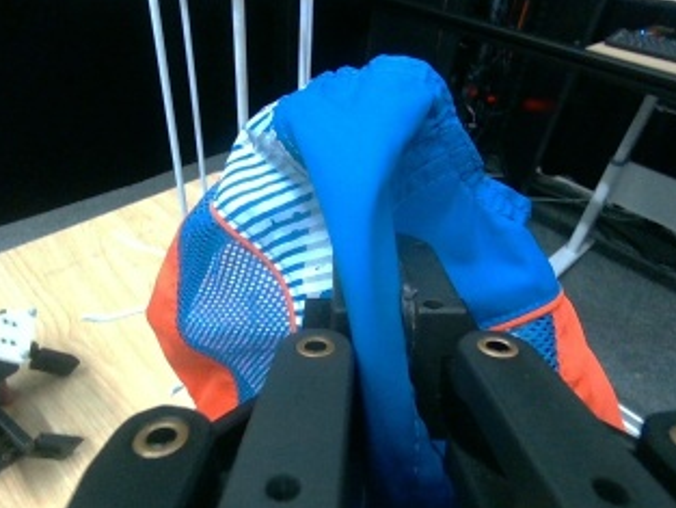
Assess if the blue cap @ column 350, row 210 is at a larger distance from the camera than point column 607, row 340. nope
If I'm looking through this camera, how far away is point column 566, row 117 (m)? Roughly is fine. Roughly 2.00 m from the viewpoint.
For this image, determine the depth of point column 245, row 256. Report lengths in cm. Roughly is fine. It's about 12 cm away.
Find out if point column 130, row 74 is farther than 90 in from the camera nope
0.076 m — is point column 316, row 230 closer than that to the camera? nope
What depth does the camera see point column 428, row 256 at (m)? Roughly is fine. Roughly 0.10 m from the viewpoint.
